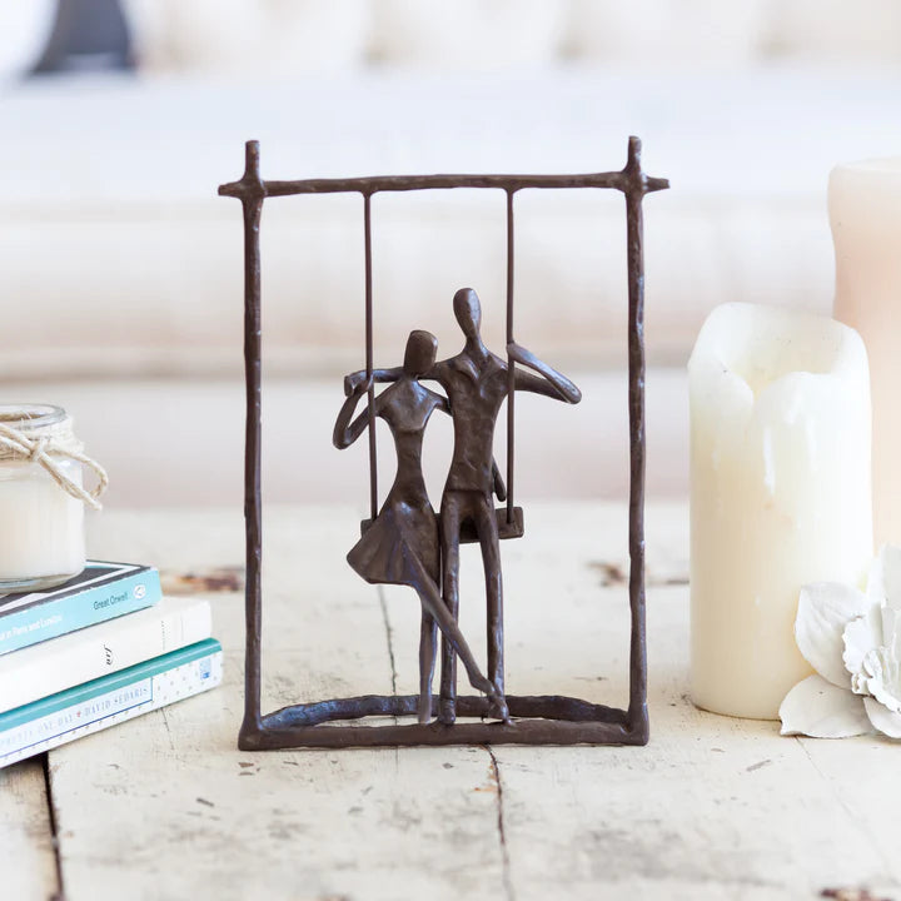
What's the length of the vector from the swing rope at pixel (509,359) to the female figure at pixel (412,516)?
Approximately 7.5 centimetres
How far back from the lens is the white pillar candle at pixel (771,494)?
Approximately 92.2 centimetres
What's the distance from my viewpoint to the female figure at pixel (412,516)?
Approximately 89.1 centimetres
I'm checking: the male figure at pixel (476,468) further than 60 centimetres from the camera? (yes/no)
Yes
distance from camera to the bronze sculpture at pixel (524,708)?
Approximately 92.7 centimetres
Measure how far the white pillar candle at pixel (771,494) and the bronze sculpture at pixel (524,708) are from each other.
Approximately 13.5 centimetres
